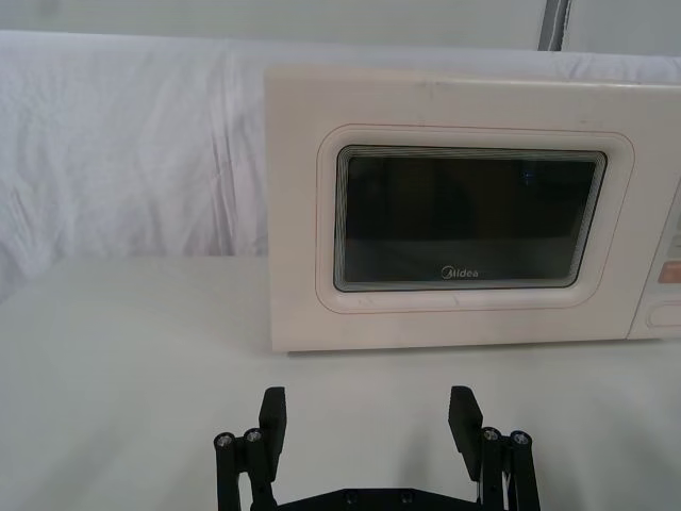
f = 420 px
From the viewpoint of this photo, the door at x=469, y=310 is 39 cm away.
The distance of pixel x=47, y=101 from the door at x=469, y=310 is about 63 cm.
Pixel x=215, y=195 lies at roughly 67 cm from the camera.
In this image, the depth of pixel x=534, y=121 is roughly 32 cm.
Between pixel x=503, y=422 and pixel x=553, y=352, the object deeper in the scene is pixel x=553, y=352.
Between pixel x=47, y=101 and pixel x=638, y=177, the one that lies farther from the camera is pixel x=47, y=101.
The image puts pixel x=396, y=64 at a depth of 62 cm.
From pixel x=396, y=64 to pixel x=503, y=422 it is 51 cm.
